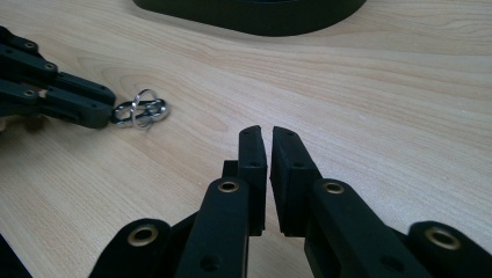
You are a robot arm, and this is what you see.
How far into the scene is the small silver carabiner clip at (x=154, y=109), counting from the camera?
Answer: About 18.9 centimeters.
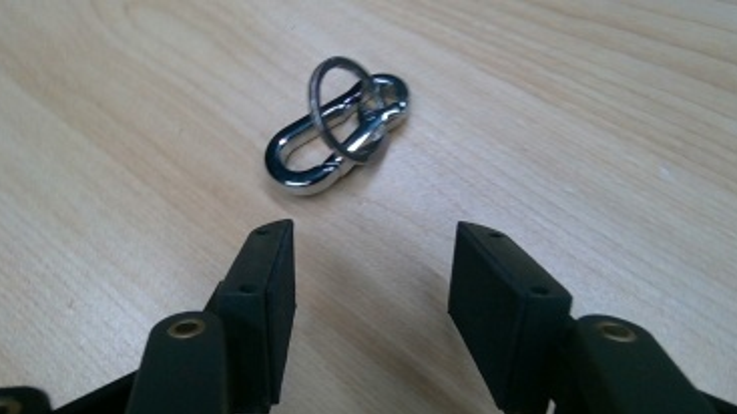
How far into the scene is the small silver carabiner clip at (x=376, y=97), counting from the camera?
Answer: About 12.9 centimeters.
